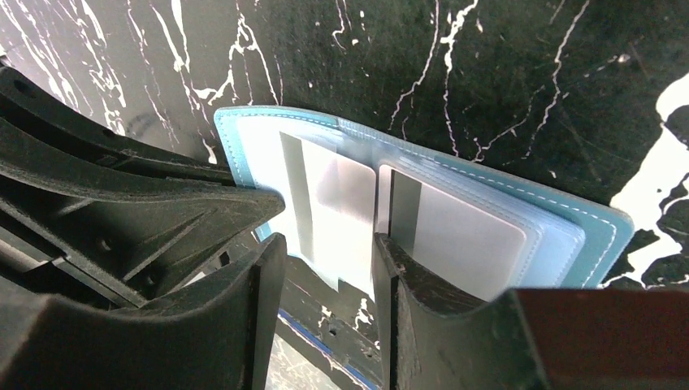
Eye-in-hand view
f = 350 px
Q1. sideways offset the blue bifold wallet vs gripper
A rough figure will do.
A1. Right: 59 mm.

